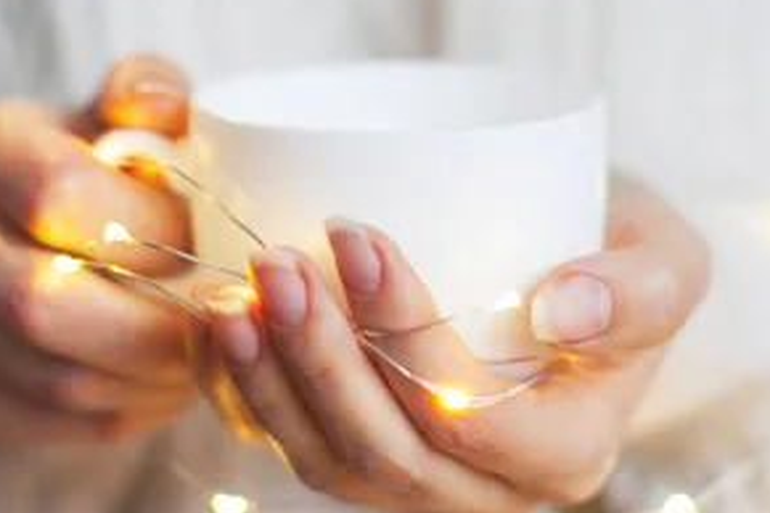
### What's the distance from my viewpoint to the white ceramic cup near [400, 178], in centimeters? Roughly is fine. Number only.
42

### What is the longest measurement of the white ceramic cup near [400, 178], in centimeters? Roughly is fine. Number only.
10

